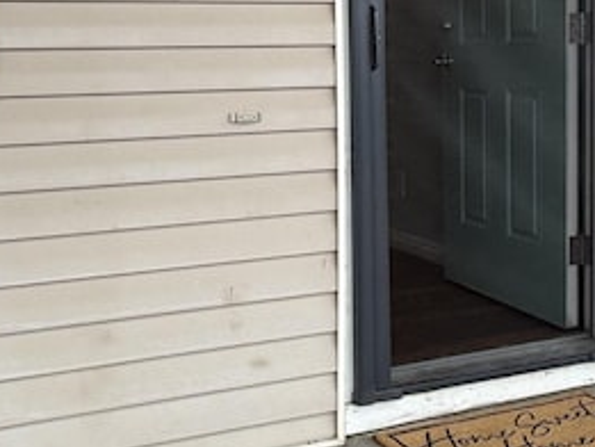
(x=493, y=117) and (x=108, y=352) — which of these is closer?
(x=108, y=352)

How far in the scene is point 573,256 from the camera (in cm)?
310

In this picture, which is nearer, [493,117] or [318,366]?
[318,366]

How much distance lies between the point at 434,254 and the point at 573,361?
56.9 inches

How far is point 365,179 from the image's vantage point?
8.51 feet

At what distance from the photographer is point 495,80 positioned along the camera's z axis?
3541 mm

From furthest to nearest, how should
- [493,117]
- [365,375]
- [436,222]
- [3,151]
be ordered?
[436,222] > [493,117] > [365,375] > [3,151]

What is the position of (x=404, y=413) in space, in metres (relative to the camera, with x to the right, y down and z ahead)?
(0.30, 0.52, 2.75)

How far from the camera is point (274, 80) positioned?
246 cm

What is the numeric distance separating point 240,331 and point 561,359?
3.39 ft

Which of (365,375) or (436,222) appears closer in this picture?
(365,375)

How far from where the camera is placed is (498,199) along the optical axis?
11.8ft

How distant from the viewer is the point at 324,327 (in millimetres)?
2601

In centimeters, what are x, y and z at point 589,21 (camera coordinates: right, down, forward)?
(89, -61, 291)

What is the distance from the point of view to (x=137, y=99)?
7.72ft

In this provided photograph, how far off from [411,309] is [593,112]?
1.07 meters

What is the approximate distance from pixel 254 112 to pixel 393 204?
229 cm

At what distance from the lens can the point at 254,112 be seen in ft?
8.05

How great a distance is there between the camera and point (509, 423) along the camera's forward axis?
274cm

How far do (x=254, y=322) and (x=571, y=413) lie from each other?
0.96 meters

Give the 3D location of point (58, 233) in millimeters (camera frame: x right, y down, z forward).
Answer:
(-543, 20, 2328)

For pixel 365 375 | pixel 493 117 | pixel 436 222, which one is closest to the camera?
pixel 365 375

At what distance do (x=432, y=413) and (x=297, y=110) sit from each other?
0.94 m
